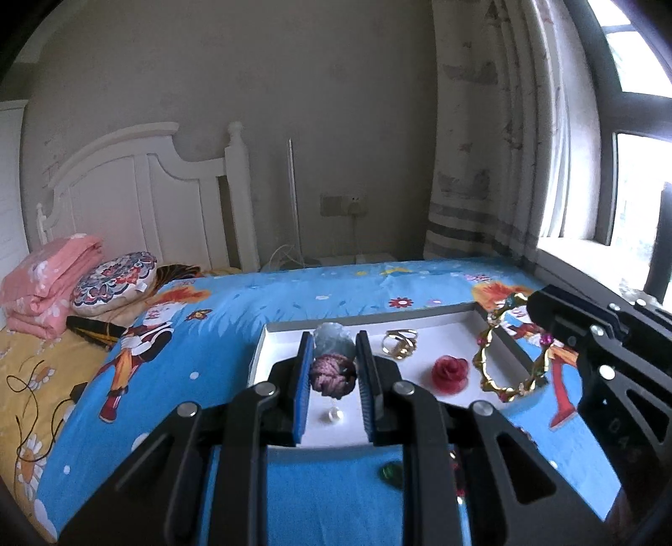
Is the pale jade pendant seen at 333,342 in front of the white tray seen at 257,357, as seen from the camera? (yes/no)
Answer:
Yes
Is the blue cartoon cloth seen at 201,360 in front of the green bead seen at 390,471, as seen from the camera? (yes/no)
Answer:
No
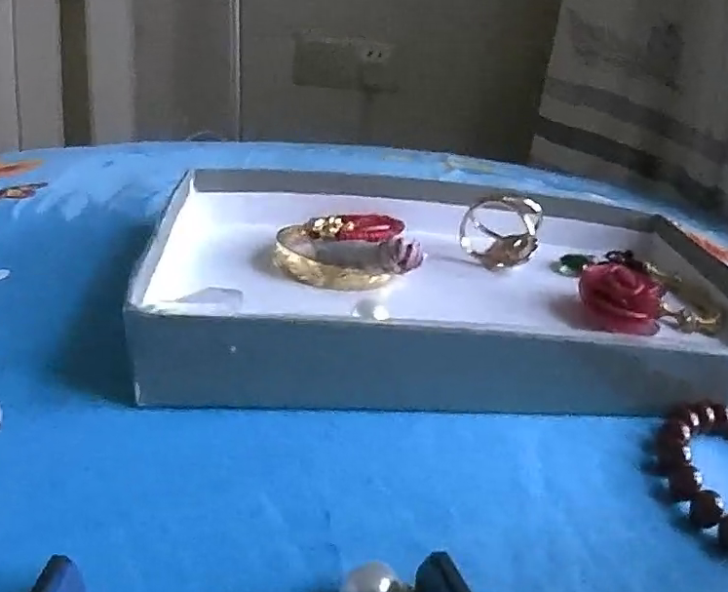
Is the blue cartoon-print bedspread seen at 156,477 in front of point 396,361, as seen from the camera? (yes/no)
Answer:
Yes
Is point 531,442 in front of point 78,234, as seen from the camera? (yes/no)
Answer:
Yes
